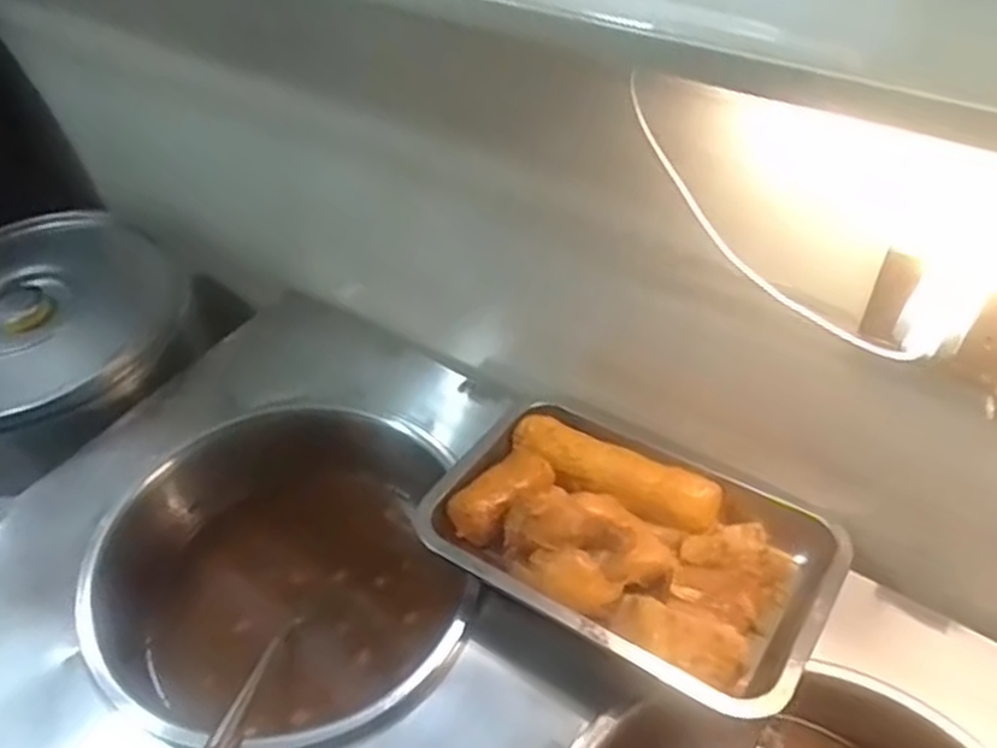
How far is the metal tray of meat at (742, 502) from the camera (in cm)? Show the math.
Opposite edges: (457, 459), (816, 645)
Real span ≈ 33.0 cm
Apparent span = √((816 - 457)² + (645 - 459)²) = 404 px
Focal length ≈ 820 px
Depth = focal length · real span / apparent span = 820 · 33.0 / 404 = 67.0 cm
